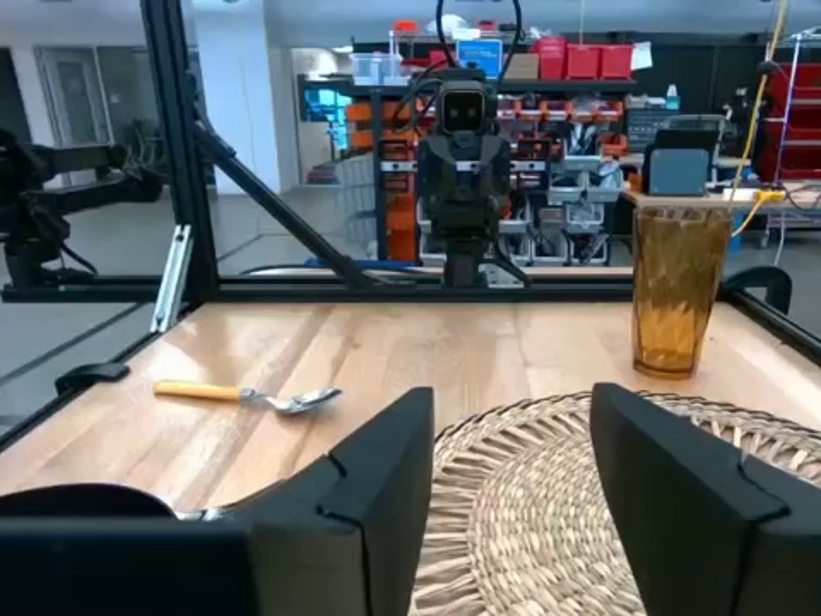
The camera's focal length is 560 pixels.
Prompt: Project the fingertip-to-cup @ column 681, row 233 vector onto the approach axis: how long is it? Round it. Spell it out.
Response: Thirty-nine centimetres.

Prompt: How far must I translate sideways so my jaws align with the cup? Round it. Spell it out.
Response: Nineteen centimetres right.

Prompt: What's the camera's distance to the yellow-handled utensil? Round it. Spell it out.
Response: Forty-eight centimetres.

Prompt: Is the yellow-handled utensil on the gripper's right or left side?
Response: Left.

